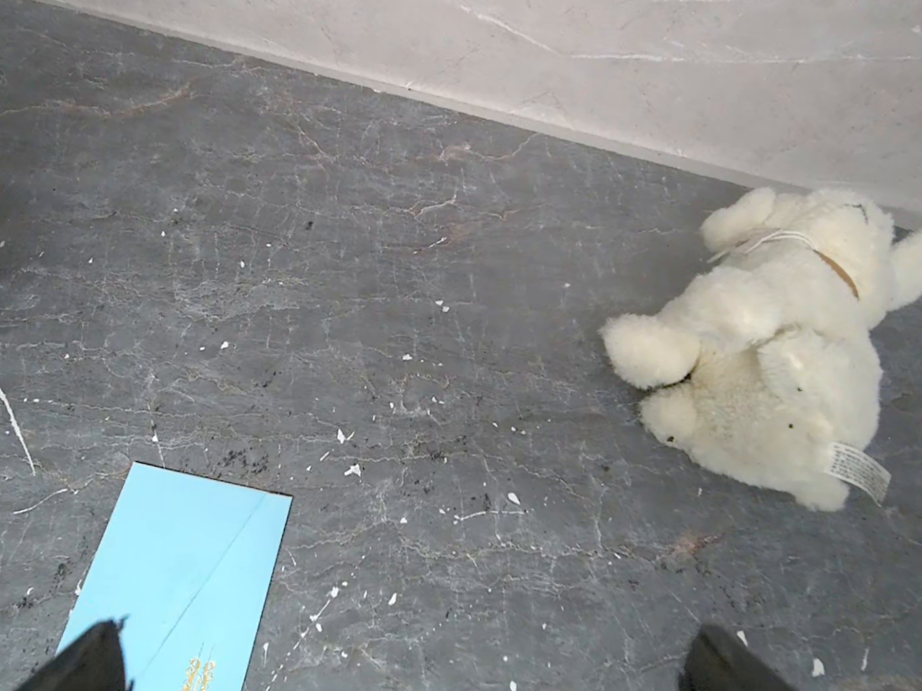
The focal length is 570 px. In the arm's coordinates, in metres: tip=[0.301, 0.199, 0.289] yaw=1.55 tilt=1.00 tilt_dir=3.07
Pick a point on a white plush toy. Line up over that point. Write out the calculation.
White plush toy: at (760, 354)
Spot straight below the gripper: (367, 674)
Error right in the image ≈ 0.226 m
Error up in the image ≈ 0.150 m
Image right, in the arm's axes = (cos(yaw), sin(yaw)) = (cos(1.55), sin(1.55)) = (0.021, 1.000)
Image up, in the arm's axes = (-sin(yaw), cos(yaw)) = (-1.000, 0.021)
Move = error right × image right + error up × image up = 0.226 × (0.021, 1.000) + 0.150 × (-1.000, 0.021) = (-0.145, 0.229) m
Goal = tip + move = (0.301, 0.199) + (-0.145, 0.229) = (0.156, 0.428) m
Distance to move = √((-0.145)² + 0.229²) = 0.271 m
Lined up to begin with (within 0.02 m)? 0.271 ≥ 0.02, so no
